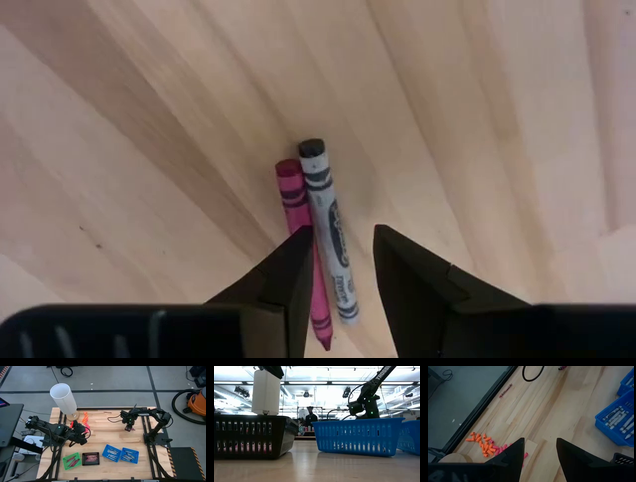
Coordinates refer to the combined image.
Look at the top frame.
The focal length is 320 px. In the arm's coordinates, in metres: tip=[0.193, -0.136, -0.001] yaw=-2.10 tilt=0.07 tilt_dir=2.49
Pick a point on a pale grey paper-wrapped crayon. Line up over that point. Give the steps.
Pale grey paper-wrapped crayon: at (330, 228)
Where the gripper would land: (345, 231)
Offset right in the image ~ -0.005 m
Offset up in the image ~ 0.001 m
Image right, in the arm's axes = (cos(yaw), sin(yaw)) = (cos(-2.10), sin(-2.10)) = (-0.505, -0.863)
Image up, in the arm's axes = (-sin(yaw), cos(yaw)) = (0.863, -0.505)
Move = offset right * image right + offset up * image up = -0.005 * (-0.505, -0.863) + 0.001 * (0.863, -0.505) = (0.003, 0.004) m
Goal = tip + move = (0.193, -0.136) + (0.003, 0.004) = (0.196, -0.132) m
Distance to move = sqrt(0.003**2 + 0.004**2) = 0.005 m
Lined up before the move (within 0.02 m)? 0.005 < 0.02, so yes
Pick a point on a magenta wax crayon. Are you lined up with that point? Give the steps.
Magenta wax crayon: at (297, 211)
Where the gripper would land: (345, 231)
Offset right in the image ~ -0.017 m
Offset up in the image ~ 0.009 m
Image right, in the arm's axes = (cos(yaw), sin(yaw)) = (cos(-2.10), sin(-2.10)) = (-0.505, -0.863)
Image up, in the arm's axes = (-sin(yaw), cos(yaw)) = (0.863, -0.505)
Move = offset right * image right + offset up * image up = -0.017 * (-0.505, -0.863) + 0.009 * (0.863, -0.505) = (0.016, 0.010) m
Goal = tip + move = (0.193, -0.136) + (0.016, 0.010) = (0.209, -0.126) m
Distance to move = sqrt(0.016**2 + 0.010**2) = 0.019 m
Lined up (within 0.02 m)? 0.019 < 0.02, so yes
